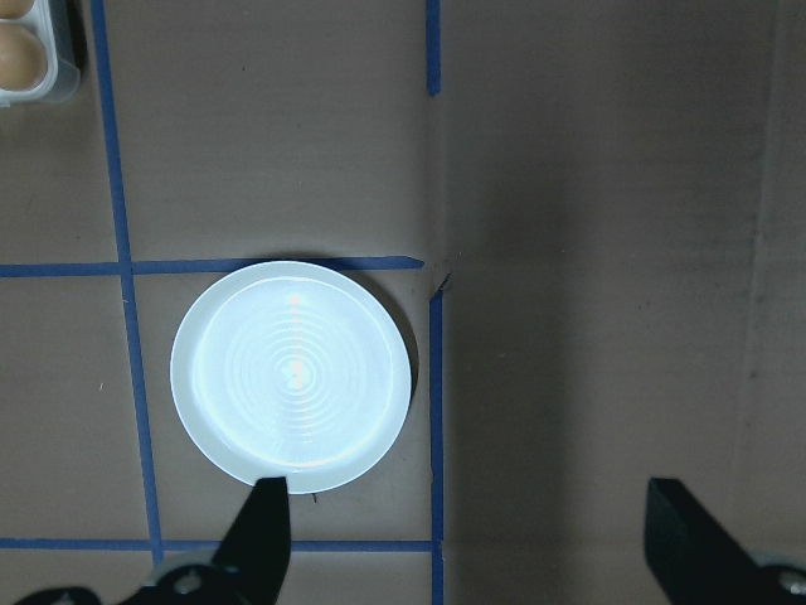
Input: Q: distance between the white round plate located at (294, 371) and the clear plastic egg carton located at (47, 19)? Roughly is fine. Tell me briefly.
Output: It comes to 0.29 meters.
